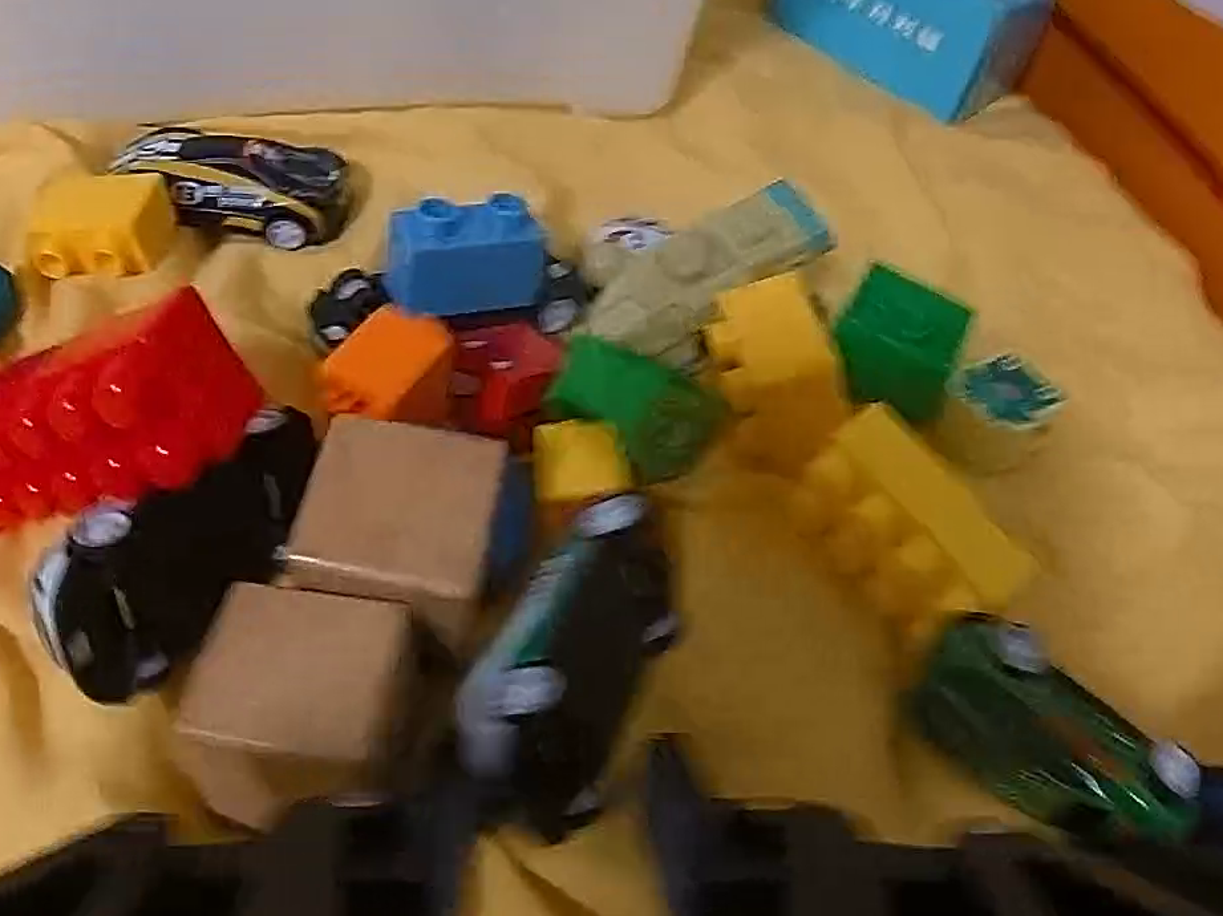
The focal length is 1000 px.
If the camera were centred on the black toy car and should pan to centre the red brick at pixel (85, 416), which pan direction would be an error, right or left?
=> Right
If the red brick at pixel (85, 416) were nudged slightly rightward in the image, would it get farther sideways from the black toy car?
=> No
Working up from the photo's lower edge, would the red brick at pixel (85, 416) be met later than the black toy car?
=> Yes
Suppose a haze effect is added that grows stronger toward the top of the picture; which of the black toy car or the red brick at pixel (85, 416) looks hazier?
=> The red brick
